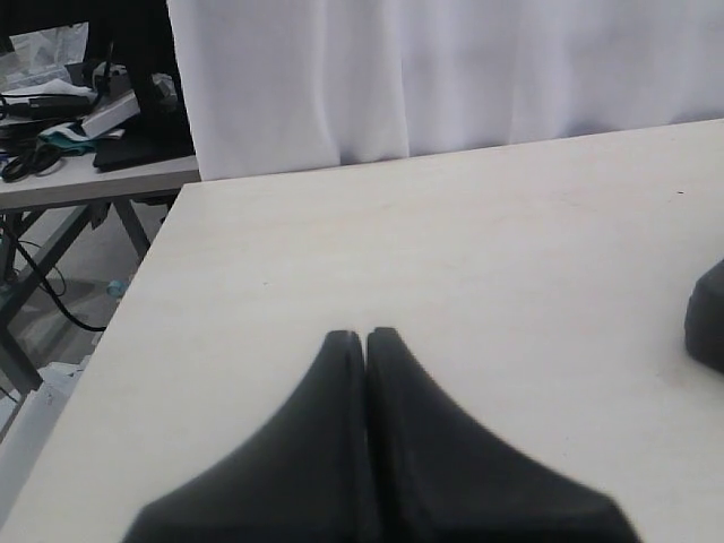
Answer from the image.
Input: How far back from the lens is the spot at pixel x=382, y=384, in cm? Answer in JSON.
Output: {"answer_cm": 9.1}
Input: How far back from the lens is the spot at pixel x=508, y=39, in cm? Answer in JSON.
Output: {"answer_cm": 62.2}
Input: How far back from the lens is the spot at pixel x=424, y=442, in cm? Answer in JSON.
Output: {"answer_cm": 7.2}
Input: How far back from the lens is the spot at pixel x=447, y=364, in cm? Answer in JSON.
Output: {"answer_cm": 38.1}
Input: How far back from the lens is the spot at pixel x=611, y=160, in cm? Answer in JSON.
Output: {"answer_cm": 61.4}
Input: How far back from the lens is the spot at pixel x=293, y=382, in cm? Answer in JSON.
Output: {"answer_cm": 38.4}
